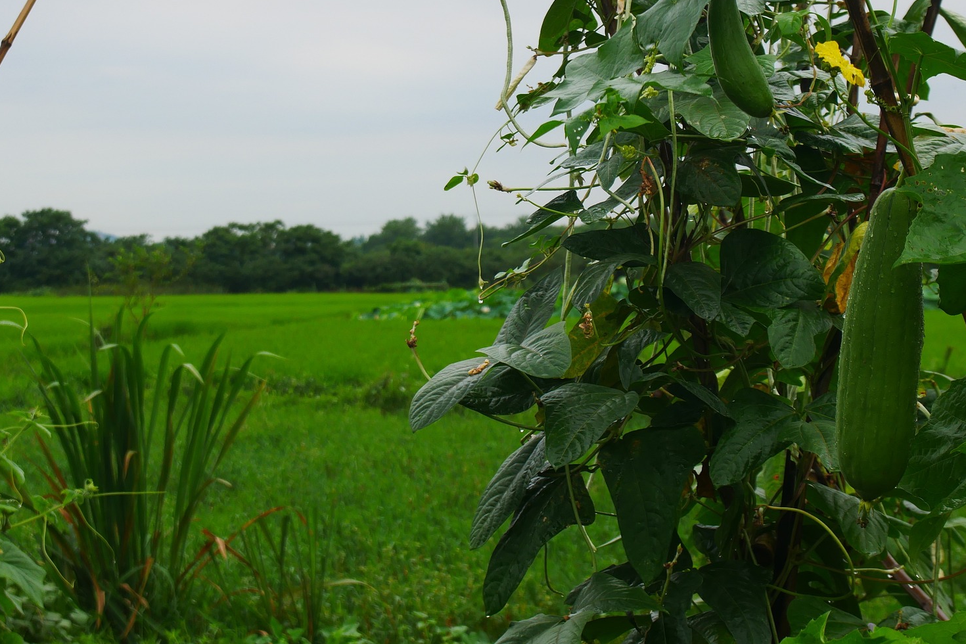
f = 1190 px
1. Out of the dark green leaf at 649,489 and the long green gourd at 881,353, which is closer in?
The long green gourd.
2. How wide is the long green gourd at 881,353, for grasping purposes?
0.08 meters.
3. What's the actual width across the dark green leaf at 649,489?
0.09 meters.
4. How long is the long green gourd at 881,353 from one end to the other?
0.29 meters.
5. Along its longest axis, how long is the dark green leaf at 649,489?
0.17 meters.
